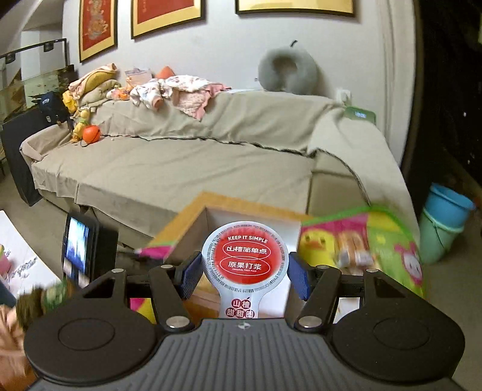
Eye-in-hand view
A gripper closing on the red circle seen at (246, 253) needs an opening of about 0.038 m.
Between the red circle seen at (246, 253) and the box seen at (184, 235), the nearer to the camera turns out to be the red circle.
